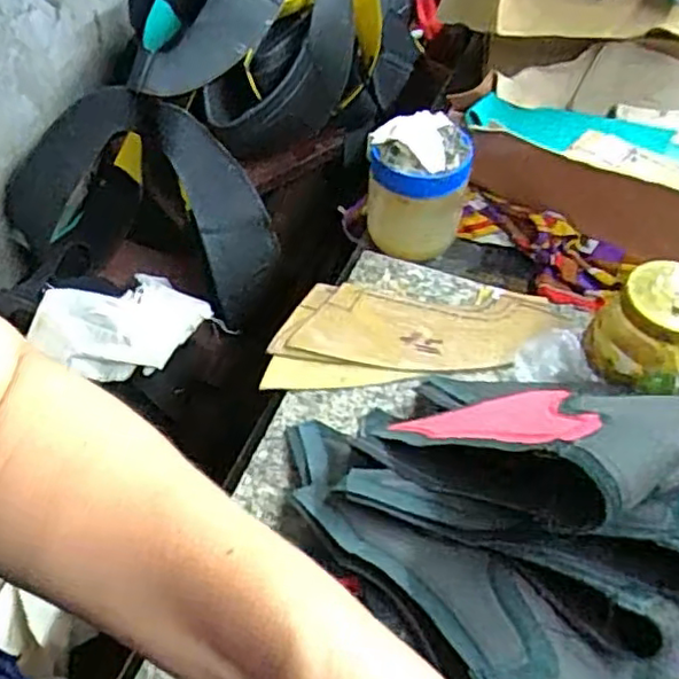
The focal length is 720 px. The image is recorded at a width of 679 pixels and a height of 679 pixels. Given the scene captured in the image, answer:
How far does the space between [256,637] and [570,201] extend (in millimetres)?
416

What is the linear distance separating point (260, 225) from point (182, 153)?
0.119m

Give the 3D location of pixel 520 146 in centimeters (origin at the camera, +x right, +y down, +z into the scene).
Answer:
(13.0, -14.0, 51.9)

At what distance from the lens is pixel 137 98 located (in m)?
0.776

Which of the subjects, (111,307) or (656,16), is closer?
(656,16)

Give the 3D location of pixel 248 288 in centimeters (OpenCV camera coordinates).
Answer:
(-10.2, -5.8, 79.9)

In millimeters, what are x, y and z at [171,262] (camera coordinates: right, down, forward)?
(-218, -101, 923)

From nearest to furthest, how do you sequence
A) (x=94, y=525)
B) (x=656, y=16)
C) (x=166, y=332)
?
(x=94, y=525)
(x=656, y=16)
(x=166, y=332)

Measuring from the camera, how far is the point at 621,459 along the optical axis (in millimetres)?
293

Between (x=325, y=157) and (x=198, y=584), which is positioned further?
(x=325, y=157)

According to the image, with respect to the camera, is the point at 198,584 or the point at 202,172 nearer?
the point at 198,584

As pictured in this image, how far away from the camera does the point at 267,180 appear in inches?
35.32

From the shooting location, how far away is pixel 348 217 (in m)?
0.679

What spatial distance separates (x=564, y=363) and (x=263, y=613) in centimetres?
29.5

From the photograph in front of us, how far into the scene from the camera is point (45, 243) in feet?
2.889

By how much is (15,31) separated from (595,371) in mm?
724

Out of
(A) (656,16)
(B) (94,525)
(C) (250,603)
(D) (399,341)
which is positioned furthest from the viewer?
(A) (656,16)

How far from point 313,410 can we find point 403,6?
0.717 m

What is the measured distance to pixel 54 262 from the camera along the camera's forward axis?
887 mm

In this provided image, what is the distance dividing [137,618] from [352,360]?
10.56 inches

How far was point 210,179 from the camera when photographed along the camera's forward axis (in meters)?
0.778

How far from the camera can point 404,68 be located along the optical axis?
955 mm

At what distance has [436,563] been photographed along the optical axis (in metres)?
0.348
